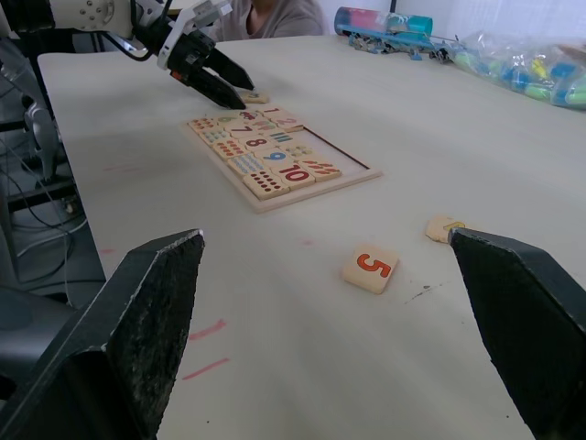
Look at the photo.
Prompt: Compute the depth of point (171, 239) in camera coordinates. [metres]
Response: 0.09 metres

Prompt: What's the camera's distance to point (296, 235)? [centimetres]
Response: 25 centimetres

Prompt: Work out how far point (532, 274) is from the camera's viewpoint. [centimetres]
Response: 7 centimetres

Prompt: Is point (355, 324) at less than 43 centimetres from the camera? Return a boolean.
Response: True

